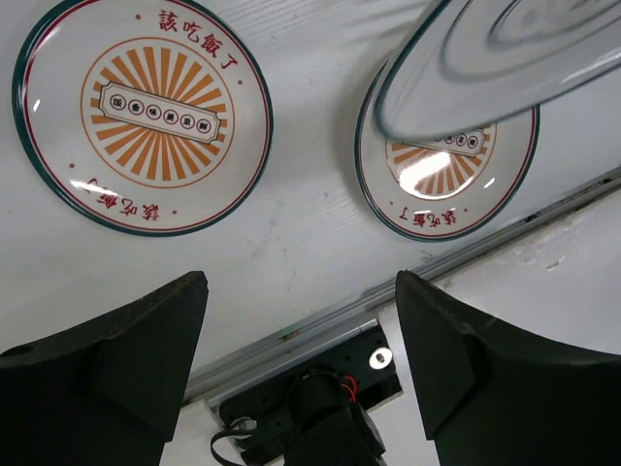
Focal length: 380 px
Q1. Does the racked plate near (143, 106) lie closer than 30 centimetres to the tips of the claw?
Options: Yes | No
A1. Yes

